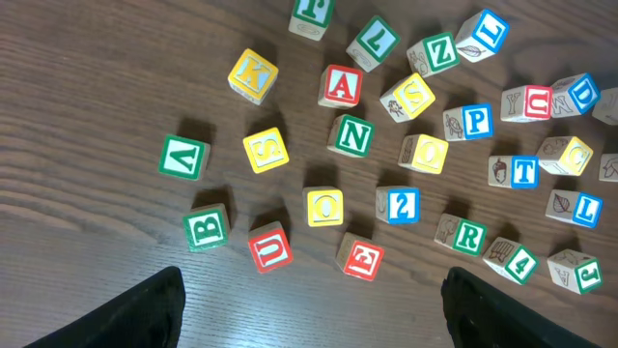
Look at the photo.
The estimated width of the green-edged cube at (185, 153) is 3.2 cm.
The Euclidean distance from the green-edged cube at (185, 153) to the yellow block at (265, 146) measures 6.1 cm.
The width of the green block at (207, 223) is 3.4 cm.
The camera's distance to the green-edged cube at (185, 153) comes out to 24.1 cm.
